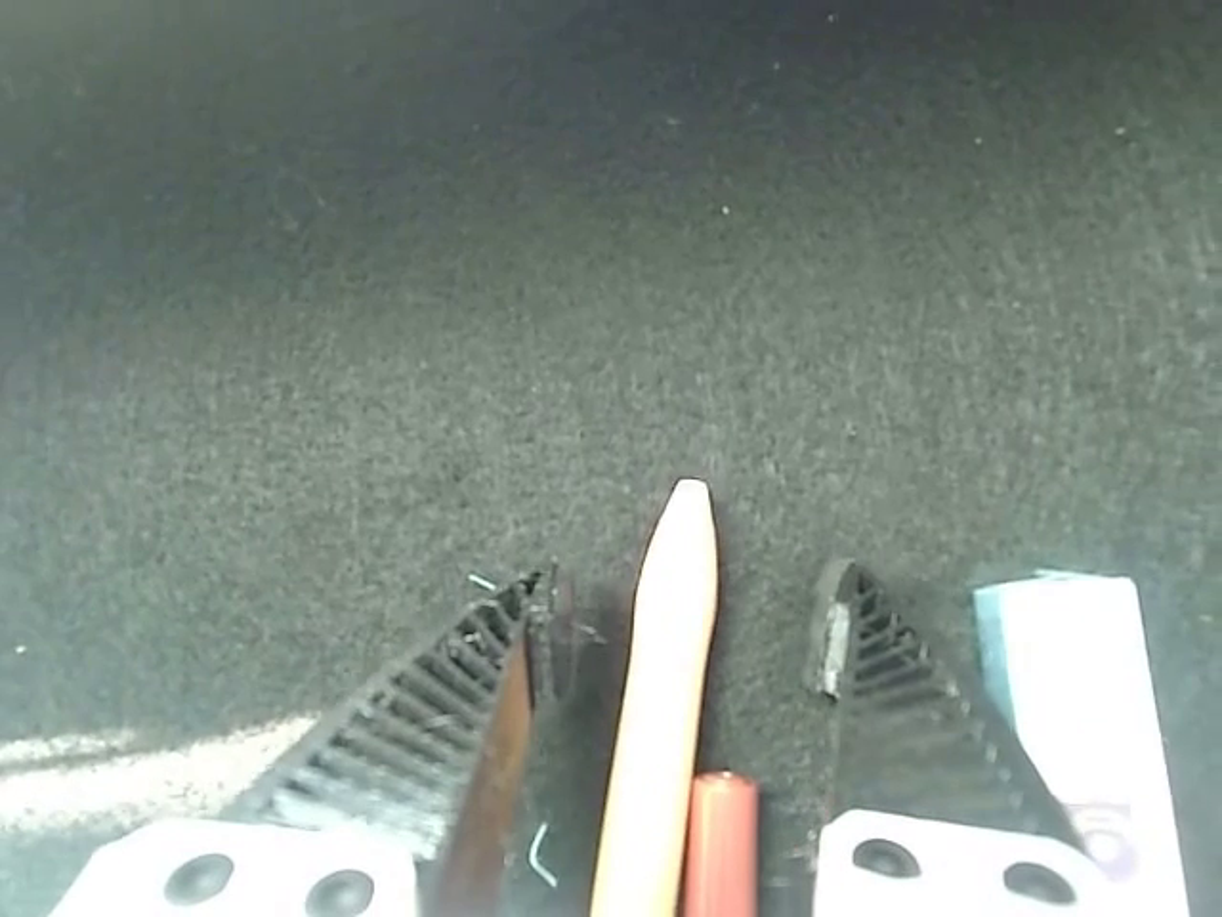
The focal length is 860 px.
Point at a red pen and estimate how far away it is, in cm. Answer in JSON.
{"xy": [720, 839], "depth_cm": 12.7}
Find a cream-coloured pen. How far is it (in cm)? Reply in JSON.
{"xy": [669, 660], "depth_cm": 13.0}
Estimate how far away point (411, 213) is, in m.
0.17
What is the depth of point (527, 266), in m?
0.16
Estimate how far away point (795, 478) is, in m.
0.14
